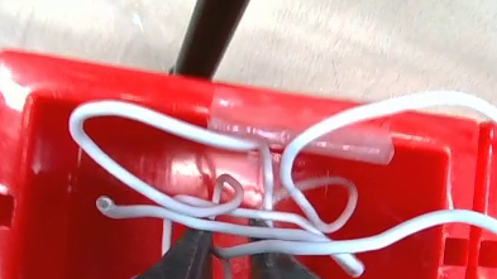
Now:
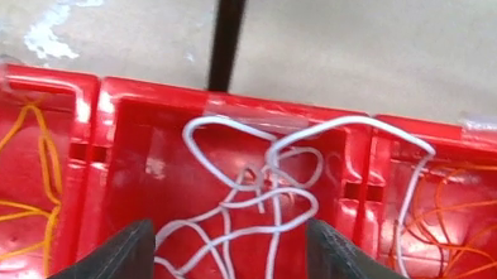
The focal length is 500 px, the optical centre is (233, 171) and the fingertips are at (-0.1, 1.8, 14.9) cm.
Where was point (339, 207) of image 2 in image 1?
out of view
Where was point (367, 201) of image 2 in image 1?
[480, 267]
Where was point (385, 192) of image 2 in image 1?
out of view
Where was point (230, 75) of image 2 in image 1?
[223, 50]
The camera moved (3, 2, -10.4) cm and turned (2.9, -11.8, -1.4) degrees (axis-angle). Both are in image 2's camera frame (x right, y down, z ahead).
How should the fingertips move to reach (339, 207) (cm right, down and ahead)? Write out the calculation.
Match in image 1: out of view, so can't triangulate
Depth by eye ~ 21.6 cm
Right of the camera = (x - centre x) * depth / focal length = (339 - 233) * 21.6 / 500 = 4.6 cm
Down from the camera = (y - centre y) * depth / focal length = (207 - 171) * 21.6 / 500 = 1.6 cm
From the fingertips = (right, down, depth) - fingertips = (4.6, 1.6, 21.6) - (-0.1, 1.8, 14.9) = (4.7, -0.2, 6.7) cm
Is that point where the fingertips would close? no
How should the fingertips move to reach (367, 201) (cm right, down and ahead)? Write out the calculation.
Match in image 1: (480, 267)
Lens distortion: small
With the camera's turn undone = (480, 267) rotated by (-2.9, 11.8, 1.4) degrees = (626, 317)
Shift in x = 626 - 367 = 259 px
Pixels from centre = 626 - 233 = 393 px
Depth = (focal length * move right - pixels from centre * move ahead) / shift = (500 * 3 - 393 * (-10.4)) / 259 = (1500 - (-4087.2)) / 259 = 5587.2 / 259 = 21.6 cm
Right of the camera = (x - centre x) * depth / focal length = (367 - 233) * 21.6 / 500 = 5.8 cm
Down from the camera = (y - centre y) * depth / focal length = (201 - 171) * 21.6 / 500 = 1.3 cm
From the fingertips = (right, down, depth) - fingertips = (5.8, 1.3, 21.6) - (-0.1, 1.8, 14.9) = (5.9, -0.5, 6.7) cm
Is that point where the fingertips would close? no
